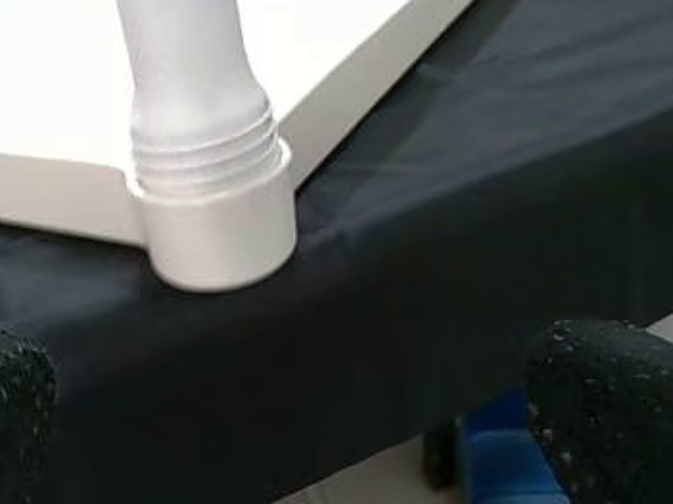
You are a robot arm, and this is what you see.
How far is pixel [401, 227] from me, looking through this camera (cm)? Roughly is fine. Don't use digits.
=> twenty-six centimetres
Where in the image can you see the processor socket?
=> processor socket not visible
